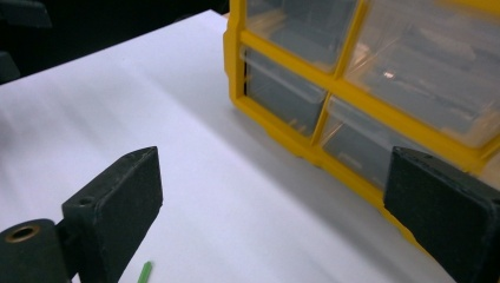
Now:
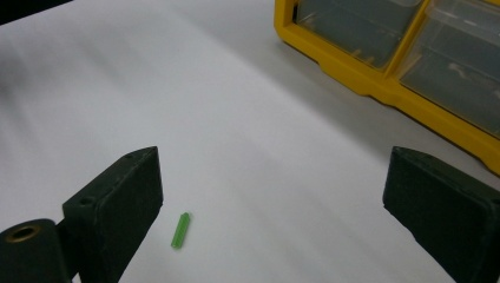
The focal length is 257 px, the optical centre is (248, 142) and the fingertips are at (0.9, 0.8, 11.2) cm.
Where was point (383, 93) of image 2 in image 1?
[311, 157]
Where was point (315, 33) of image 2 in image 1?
[261, 105]
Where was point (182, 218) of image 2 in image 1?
[145, 266]
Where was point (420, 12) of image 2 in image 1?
[323, 108]
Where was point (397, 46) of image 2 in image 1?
[316, 124]
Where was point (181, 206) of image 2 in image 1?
[144, 257]
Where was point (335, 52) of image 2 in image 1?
[275, 122]
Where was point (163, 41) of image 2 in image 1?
[137, 106]
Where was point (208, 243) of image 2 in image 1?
out of view
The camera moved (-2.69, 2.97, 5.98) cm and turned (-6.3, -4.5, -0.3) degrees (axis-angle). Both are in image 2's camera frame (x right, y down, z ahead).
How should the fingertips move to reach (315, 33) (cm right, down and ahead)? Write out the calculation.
Match in image 1: (261, 105)
Lens distortion: small
With the camera's turn undone = (261, 105) rotated by (6.3, 4.5, 0.3) degrees = (282, 75)
Shift in y = 75 - 33 = 42 px
Pixels from centre = 75 - 142 = -67 px
Depth = (focal length · move down - pixels from centre · move ahead) / shift = (257 · 2.97 - (-67) · 5.98) / 42 = (763.29 - (-400.66)) / 42 = 1163.95 / 42 = 27.7 cm
Right of the camera = (x - centre x) · depth / focal length = (315 - 248) · 27.7 / 257 = 7.2 cm
Down from the camera = (y - centre y) · depth / focal length = (33 - 142) · 27.7 / 257 = -11.7 cm
Offset = (right, down, depth) - fingertips = (7.2, -11.7, 27.7) - (0.9, 0.8, 11.2) = (6.3, -12.5, 16.5) cm
Would the fingertips close on that exact spot? no
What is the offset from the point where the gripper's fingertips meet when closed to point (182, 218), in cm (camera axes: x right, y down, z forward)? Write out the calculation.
Match in image 1: (145, 266)
Lens distortion: small
With the camera's turn undone = (145, 266) rotated by (6.3, 4.5, 0.3) degrees = (171, 230)
Shift in y = 230 - 218 = 12 px
Pixels from centre = 230 - 142 = 88 px
Depth = (focal length · move down - pixels from centre · move ahead) / shift = (257 · 2.97 - 88 · 5.98) / 12 = (763.29 - 526.24) / 12 = 237.05 / 12 = 19.8 cm
Right of the camera = (x - centre x) · depth / focal length = (182 - 248) · 19.8 / 257 = -5.1 cm
Down from the camera = (y - centre y) · depth / focal length = (218 - 142) · 19.8 / 257 = 5.9 cm
Offset = (right, down, depth) - fingertips = (-5.1, 5.9, 19.8) - (0.9, 0.8, 11.2) = (-6.0, 5.1, 8.6) cm
Would the fingertips close on that exact spot? no
